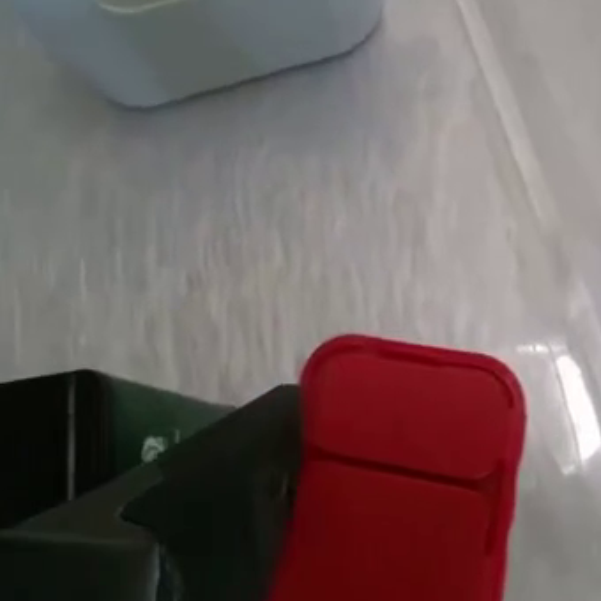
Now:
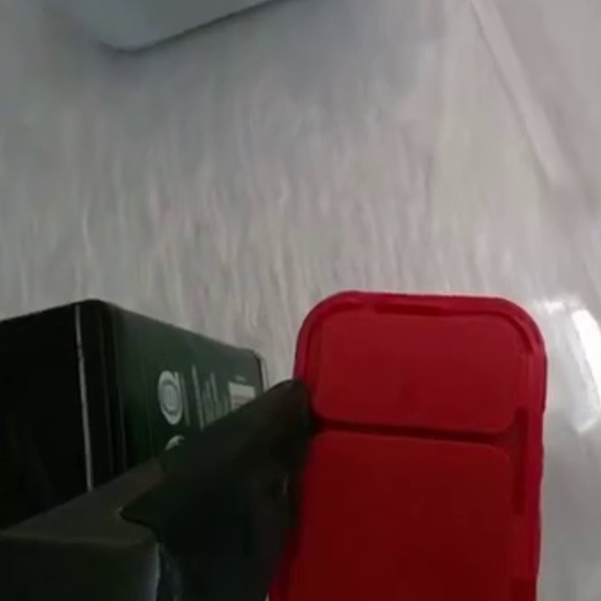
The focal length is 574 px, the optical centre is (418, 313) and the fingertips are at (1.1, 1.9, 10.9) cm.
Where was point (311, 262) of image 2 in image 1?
[298, 322]
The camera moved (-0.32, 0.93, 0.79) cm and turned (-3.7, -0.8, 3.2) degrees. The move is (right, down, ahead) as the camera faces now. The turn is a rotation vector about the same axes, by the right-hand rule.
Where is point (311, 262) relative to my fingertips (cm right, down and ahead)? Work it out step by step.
In image 1: (298, 322)
Lens distortion: small
With the camera's turn undone = (298, 322) rotated by (3.7, 0.8, -3.2) degrees = (306, 291)
Disparity in y = 291 - 262 = 29 px
Pixels from centre = 291 - 313 = -22 px
Depth = (focal length × move down - pixels from centre × move ahead) / disparity = (574 × 0.93 - (-22) × 0.79) / 29 = (533.82 - (-17.38)) / 29 = 551.2 / 29 = 19.0 cm
Right of the camera = (x - centre x) × depth / focal length = (311 - 418) × 19.0 / 574 = -3.5 cm
Down from the camera = (y - centre y) × depth / focal length = (262 - 313) × 19.0 / 574 = -1.7 cm
Offset = (right, down, depth) - fingertips = (-3.5, -1.7, 19.0) - (1.1, 1.9, 10.9) = (-4.6, -3.6, 8.1) cm
Would closing now pinch that exact spot? no
